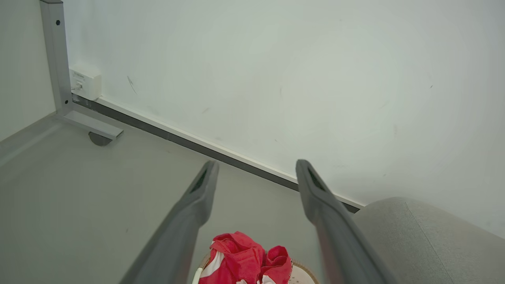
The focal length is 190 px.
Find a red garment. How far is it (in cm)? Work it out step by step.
Location: (241, 264)
Opposite edges: (210, 257), (289, 257)
Apparent span = 289 − 210 = 79 px
Real span ≈ 17.0 cm
Distance = focal length × real span ÷ apparent span = 190 × 17.0 ÷ 79 = 40.9 cm
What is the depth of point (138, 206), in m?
0.55
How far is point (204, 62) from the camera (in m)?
0.60
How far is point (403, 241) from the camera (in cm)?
48.0
